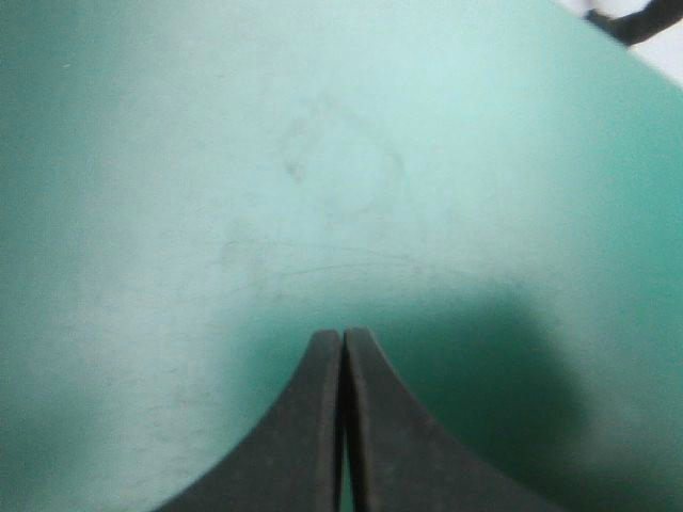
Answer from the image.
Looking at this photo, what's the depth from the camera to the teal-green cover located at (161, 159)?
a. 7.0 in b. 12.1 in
b. 12.1 in
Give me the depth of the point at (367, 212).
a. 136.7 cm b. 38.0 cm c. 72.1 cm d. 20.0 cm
b. 38.0 cm
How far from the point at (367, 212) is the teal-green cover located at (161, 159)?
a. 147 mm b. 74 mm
a. 147 mm
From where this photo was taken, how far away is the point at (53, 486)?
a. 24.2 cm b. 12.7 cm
a. 24.2 cm
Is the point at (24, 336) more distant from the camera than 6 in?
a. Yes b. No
a. Yes
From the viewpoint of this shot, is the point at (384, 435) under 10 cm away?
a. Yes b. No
a. Yes
